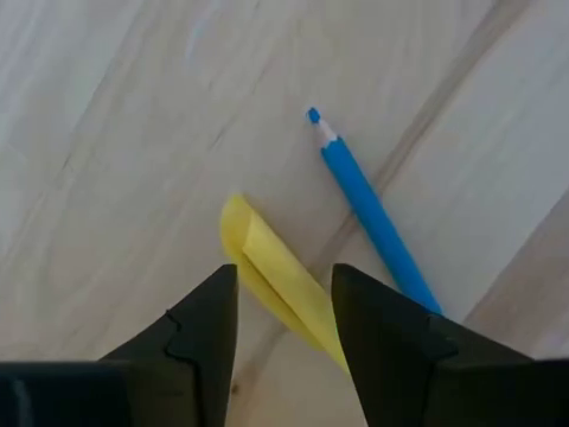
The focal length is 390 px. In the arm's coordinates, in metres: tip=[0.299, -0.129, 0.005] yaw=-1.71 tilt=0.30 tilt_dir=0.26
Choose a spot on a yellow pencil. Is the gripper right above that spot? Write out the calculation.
Yellow pencil: pixel (279, 288)
Spot straight below the gripper: (289, 276)
Offset right in the image ≈ -0.003 m
Offset up in the image ≈ -0.005 m
Image right, in the arm's axes = (cos(yaw), sin(yaw)) = (cos(-1.71), sin(-1.71)) = (-0.139, -0.990)
Image up, in the arm's axes = (-sin(yaw), cos(yaw)) = (0.990, -0.139)
Move = offset right * image right + offset up * image up = -0.003 * (-0.139, -0.990) + (-0.005) * (0.990, -0.139) = (-0.005, 0.004) m
Goal = tip + move = (0.299, -0.129) + (-0.005, 0.004) = (0.294, -0.125) m
Distance to move = sqrt((-0.005)^2 + 0.004^2) = 0.006 m
Lined up (within 0.02 m)? 0.006 < 0.02, so yes
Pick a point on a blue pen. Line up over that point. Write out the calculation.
Blue pen: pixel (375, 214)
Spot straight below the gripper: (289, 276)
Offset right in the image ≈ 0.026 m
Offset up in the image ≈ 0.019 m
Image right, in the arm's axes = (cos(yaw), sin(yaw)) = (cos(-1.71), sin(-1.71)) = (-0.139, -0.990)
Image up, in the arm's axes = (-sin(yaw), cos(yaw)) = (0.990, -0.139)
Move = offset right * image right + offset up * image up = 0.026 * (-0.139, -0.990) + 0.019 * (0.990, -0.139) = (0.015, -0.028) m
Goal = tip + move = (0.299, -0.129) + (0.015, -0.028) = (0.314, -0.157) m
Distance to move = sqrt(0.015^2 + (-0.028)^2) = 0.032 m
Lined up before moving (within 0.02 m)? 0.032 >= 0.02, so no
